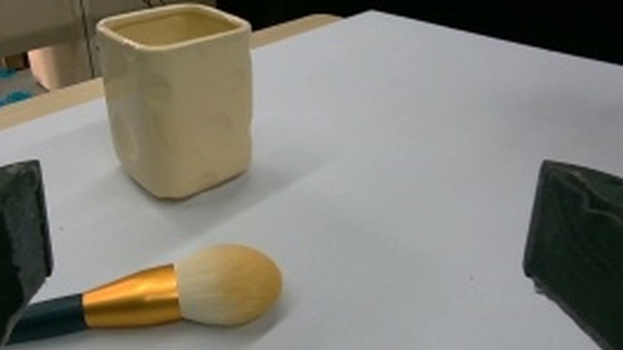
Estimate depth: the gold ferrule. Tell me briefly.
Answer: The depth of the gold ferrule is 238 millimeters.
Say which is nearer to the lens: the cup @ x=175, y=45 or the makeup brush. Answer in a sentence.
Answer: Comparing the cup @ x=175, y=45 with the makeup brush, the nearer to the camera is the makeup brush.
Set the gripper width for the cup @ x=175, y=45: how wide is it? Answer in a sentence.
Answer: To grasp the cup @ x=175, y=45, the gripper must open about 89 millimeters.
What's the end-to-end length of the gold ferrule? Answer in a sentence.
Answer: Judging from the image, the gold ferrule is about 45 millimeters long.
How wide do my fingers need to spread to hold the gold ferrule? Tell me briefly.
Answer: The gold ferrule measures 22 millimeters across.
